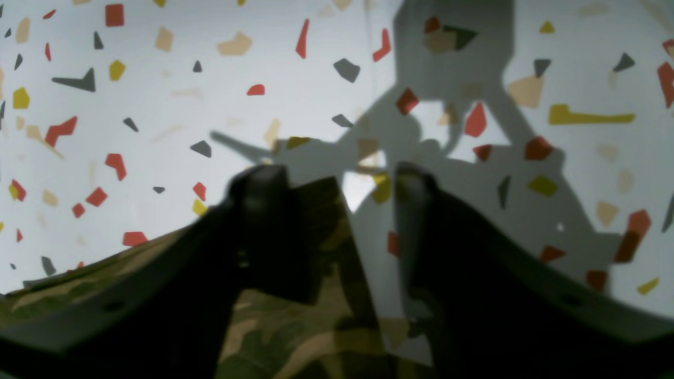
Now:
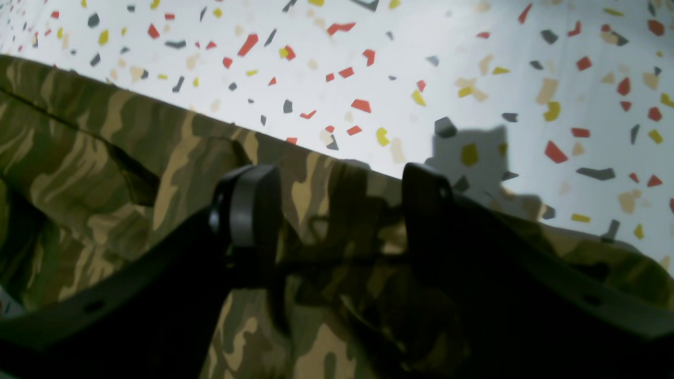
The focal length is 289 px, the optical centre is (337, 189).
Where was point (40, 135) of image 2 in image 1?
out of view
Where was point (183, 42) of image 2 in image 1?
out of view
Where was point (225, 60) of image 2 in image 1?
out of view
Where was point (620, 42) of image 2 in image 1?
out of view
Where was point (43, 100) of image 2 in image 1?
out of view
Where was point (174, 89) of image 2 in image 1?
out of view
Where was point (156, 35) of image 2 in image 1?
out of view
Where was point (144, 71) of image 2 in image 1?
out of view
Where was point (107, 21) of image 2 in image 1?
out of view
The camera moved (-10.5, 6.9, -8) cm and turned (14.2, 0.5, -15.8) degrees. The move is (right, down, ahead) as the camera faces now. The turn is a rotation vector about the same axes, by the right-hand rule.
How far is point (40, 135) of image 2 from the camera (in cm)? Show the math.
Same point in image 1: out of view, so can't triangulate
Estimated depth ≈ 23.4 cm
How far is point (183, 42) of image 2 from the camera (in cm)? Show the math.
Same point in image 1: out of view, so can't triangulate
Estimated depth ≈ 22.8 cm
